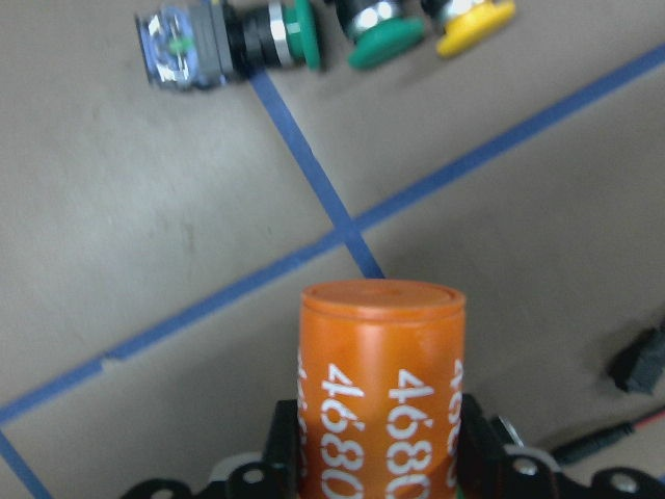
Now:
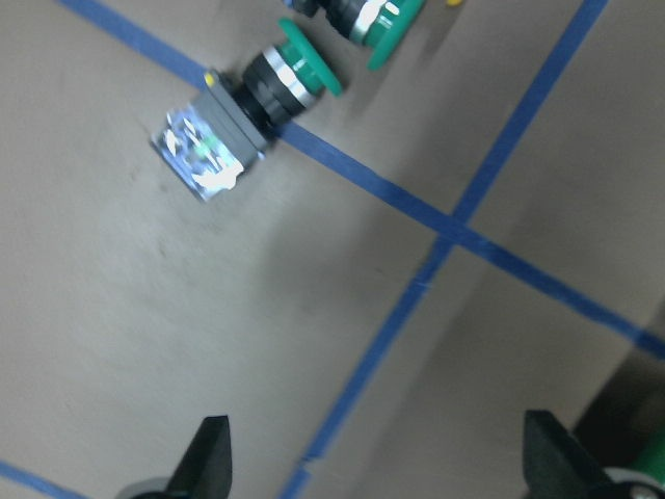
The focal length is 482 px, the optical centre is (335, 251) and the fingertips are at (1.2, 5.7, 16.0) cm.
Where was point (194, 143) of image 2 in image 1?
[172, 37]
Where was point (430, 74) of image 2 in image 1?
[399, 102]
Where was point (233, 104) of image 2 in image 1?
[222, 26]
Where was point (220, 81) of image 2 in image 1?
[223, 5]
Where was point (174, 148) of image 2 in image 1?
[153, 32]
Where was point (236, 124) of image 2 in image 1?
[216, 42]
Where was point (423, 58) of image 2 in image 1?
[398, 85]
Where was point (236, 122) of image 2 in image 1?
[216, 40]
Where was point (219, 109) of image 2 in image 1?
[208, 23]
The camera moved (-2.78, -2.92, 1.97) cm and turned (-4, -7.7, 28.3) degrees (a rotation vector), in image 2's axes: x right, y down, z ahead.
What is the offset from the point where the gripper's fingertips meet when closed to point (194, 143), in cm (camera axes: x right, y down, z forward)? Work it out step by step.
In image 1: (172, 37)
Lens distortion: small
Corrected for the turn = (172, 37) rotated by (4, 7.7, -28.3) degrees = (149, 95)
Parallax in y = 95 - 143 = -48 px
Pixels from centre = 95 - 251 = -156 px
Depth = (focal length · move down - pixels from centre · move ahead) / parallax = (482 · (-2.92) - (-156) · 1.97) / (-48) = (-1407.44 - (-307.32)) / (-48) = -1100.12 / (-48) = 22.9 cm
Right of the camera = (x - centre x) · depth / focal length = (194 - 335) · 22.9 / 482 = -6.7 cm
Down from the camera = (y - centre y) · depth / focal length = (143 - 251) · 22.9 / 482 = -5.1 cm
Offset = (right, down, depth) - fingertips = (-6.7, -5.1, 22.9) - (1.2, 5.7, 16.0) = (-7.9, -10.8, 6.9) cm
Between the fingers? no
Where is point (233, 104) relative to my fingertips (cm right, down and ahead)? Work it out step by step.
In image 1: (222, 26)
Lens distortion: small
Corrected for the turn = (222, 26) rotated by (4, 7.7, -28.3) degrees = (184, 60)
Parallax in x = 184 - 233 = -49 px
Pixels from centre = 184 - 335 = -151 px
Depth = (focal length · move right - pixels from centre · move ahead) / parallax = (482 · (-2.78) - (-151) · 1.97) / (-49) = (-1339.96 - (-297.47)) / (-49) = -1042.49 / (-49) = 21.3 cm
Right of the camera = (x - centre x) · depth / focal length = (233 - 335) · 21.3 / 482 = -4.5 cm
Down from the camera = (y - centre y) · depth / focal length = (104 - 251) · 21.3 / 482 = -6.5 cm
Offset = (right, down, depth) - fingertips = (-4.5, -6.5, 21.3) - (1.2, 5.7, 16.0) = (-5.7, -12.2, 5.3) cm
Between the fingers? no
